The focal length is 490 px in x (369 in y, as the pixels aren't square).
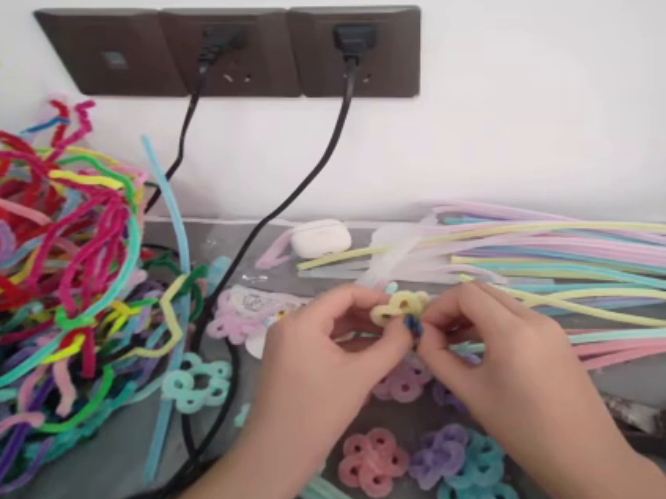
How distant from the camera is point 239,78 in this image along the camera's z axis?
32.8cm

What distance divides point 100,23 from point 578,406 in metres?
0.395

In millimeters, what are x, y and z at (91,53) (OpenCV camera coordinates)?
(-167, -177, 319)

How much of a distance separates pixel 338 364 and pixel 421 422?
94 millimetres

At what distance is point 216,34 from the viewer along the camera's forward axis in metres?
0.286

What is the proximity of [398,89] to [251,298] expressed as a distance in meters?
0.232

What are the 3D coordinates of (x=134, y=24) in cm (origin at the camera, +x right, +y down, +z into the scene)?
(-13.0, -19.1, 29.3)

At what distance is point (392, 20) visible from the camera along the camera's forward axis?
26.9 cm

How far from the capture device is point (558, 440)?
25.0 centimetres

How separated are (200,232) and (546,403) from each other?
0.980 ft

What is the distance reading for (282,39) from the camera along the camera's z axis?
0.294 metres

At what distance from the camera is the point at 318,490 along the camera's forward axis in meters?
0.319

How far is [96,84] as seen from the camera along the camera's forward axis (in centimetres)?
34.4

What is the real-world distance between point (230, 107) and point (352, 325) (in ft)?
0.762

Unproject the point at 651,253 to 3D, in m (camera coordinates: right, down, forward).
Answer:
(0.237, 0.005, 0.358)

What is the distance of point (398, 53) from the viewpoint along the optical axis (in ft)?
0.957

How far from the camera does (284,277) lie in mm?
421
